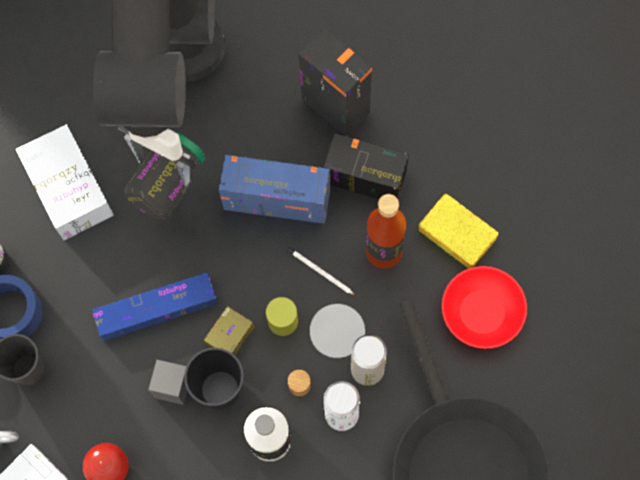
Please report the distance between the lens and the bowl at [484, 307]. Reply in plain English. The z-distance from the camera to the bowl at [484, 307] is 207 centimeters.
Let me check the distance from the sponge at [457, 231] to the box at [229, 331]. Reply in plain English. The segment joining the sponge at [457, 231] and the box at [229, 331] has a length of 40 centimeters.
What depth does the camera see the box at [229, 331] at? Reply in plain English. The scene depth at the box at [229, 331] is 204 centimeters.
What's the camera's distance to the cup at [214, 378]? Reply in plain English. The distance between the camera and the cup at [214, 378] comes out to 205 centimeters.
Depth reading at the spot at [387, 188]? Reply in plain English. The distance between the lens and the spot at [387, 188] is 208 centimeters.
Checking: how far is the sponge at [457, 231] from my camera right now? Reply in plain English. The photo places the sponge at [457, 231] at a depth of 208 centimeters.
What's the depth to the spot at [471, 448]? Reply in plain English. The photo places the spot at [471, 448] at a depth of 200 centimeters.
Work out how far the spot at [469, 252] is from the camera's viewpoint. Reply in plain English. The camera is separated from the spot at [469, 252] by 207 centimeters.
